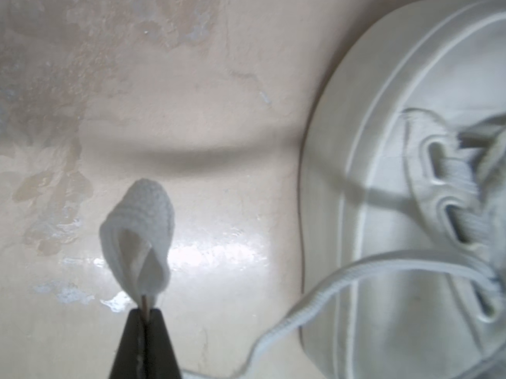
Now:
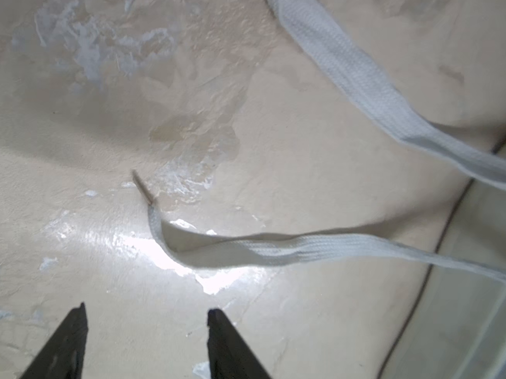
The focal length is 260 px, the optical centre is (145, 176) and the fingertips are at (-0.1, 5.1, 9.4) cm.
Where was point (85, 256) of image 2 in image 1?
out of view
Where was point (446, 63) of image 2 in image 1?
[235, 69]
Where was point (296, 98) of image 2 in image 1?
[123, 133]
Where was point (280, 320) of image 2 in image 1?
[191, 314]
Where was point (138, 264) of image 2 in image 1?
[45, 306]
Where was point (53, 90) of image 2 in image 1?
out of view
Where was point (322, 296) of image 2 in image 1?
[219, 283]
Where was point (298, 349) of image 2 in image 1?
[217, 335]
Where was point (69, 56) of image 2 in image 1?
out of view
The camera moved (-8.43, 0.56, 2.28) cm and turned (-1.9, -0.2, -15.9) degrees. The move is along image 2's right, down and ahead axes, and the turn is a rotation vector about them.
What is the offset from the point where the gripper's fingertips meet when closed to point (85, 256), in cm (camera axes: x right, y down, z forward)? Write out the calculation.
Same point in image 1: out of view, so can't triangulate
Estimated depth ≈ 15.9 cm
Right of the camera ≈ -3.7 cm
Down from the camera ≈ 4.5 cm
From the fingertips = (right, down, depth) - fingertips = (-3.7, 4.5, 15.9) - (-0.1, 5.1, 9.4) = (-3.6, -0.6, 6.5) cm
Between the fingers? no
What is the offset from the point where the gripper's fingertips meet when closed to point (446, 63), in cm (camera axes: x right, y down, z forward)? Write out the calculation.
Same point in image 1: (235, 69)
Lens distortion: small
Without the rotation = (235, 69) rotated by (1.9, 0.2, 15.9) degrees = (265, 88)
Shift in x = 265 - 446 = -181 px
Pixels from centre = 265 - 145 = 120 px
Depth = (focal length · move right - pixels from centre · move ahead) / shift = (260 · (-8.43) - 120 · 2.28) / (-181) = (-2191.8 - 273.6) / (-181) = -2465.4 / (-181) = 13.6 cm
Right of the camera ≈ 15.8 cm
Down from the camera ≈ -5.5 cm
From the fingertips = (right, down, depth) - fingertips = (15.8, -5.5, 13.6) - (-0.1, 5.1, 9.4) = (15.9, -10.6, 4.2) cm
Between the fingers? no
